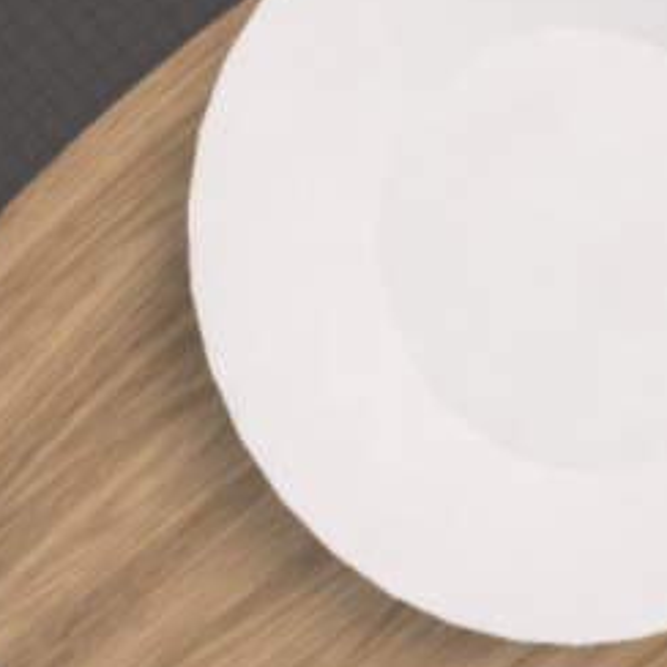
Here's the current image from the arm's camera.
How far off is the plate at column 556, row 252 from whoever took this picture, in m? -> 0.236 metres
Judging from the image, how far is the plate at column 556, row 252 from the surface at column 77, row 277, in m? -> 0.157 metres
Estimate the camera's range to the surface at column 594, row 148. Give it in m. -> 0.234 metres
Range to the surface at column 77, row 277, in m? -> 0.235 metres
